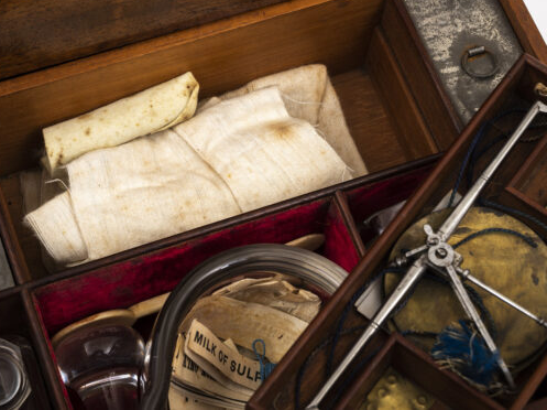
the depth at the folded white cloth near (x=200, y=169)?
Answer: 53.3 centimeters.
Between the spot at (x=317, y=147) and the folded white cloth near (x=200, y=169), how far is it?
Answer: 5.1 centimeters.
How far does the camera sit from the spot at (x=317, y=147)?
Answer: 53.2 centimeters.
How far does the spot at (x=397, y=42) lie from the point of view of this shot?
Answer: 55.2 centimeters.
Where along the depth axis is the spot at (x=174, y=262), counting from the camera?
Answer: 49.8 centimeters.
